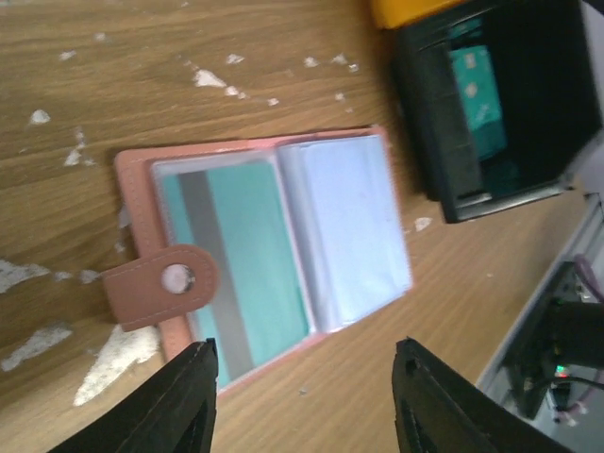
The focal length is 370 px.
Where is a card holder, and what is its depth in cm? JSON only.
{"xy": [248, 203], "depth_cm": 16.4}
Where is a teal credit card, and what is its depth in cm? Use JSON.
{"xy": [225, 209], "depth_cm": 15.7}
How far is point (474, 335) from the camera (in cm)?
29.4
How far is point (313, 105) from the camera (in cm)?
20.2
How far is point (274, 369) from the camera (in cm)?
17.4
